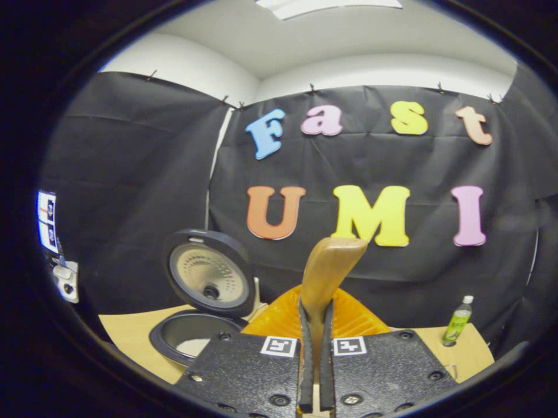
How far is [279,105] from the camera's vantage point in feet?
3.387

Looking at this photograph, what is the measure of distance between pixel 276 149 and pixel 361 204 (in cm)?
56.2

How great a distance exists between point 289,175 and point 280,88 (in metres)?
1.582

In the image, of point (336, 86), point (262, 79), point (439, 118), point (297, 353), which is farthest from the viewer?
point (262, 79)

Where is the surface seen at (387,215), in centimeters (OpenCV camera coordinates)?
(46.3, 3.1, 70.1)

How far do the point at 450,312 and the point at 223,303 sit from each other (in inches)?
37.89

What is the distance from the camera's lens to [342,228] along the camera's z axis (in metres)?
0.776

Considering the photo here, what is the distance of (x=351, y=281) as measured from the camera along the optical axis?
2.306 feet

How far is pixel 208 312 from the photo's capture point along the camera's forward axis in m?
0.355

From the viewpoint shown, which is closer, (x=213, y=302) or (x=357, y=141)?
(x=213, y=302)

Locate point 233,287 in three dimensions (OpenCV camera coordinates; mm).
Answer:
(-98, 175, 335)

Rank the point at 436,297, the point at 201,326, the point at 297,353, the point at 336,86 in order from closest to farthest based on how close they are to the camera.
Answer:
the point at 297,353
the point at 201,326
the point at 436,297
the point at 336,86

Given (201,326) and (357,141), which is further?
(357,141)

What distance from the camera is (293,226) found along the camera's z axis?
0.870m

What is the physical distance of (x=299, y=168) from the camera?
36.19 inches

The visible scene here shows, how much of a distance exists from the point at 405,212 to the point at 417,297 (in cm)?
45.4

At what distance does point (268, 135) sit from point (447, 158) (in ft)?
3.216

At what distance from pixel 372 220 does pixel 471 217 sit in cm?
49.0

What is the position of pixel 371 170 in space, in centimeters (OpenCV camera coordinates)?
(41.8, -20.3, 75.9)

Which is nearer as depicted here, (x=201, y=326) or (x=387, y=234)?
(x=201, y=326)

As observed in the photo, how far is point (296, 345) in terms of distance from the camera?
0.174 feet

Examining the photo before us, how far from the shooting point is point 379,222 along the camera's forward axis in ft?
2.334

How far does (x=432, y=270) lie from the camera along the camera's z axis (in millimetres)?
551
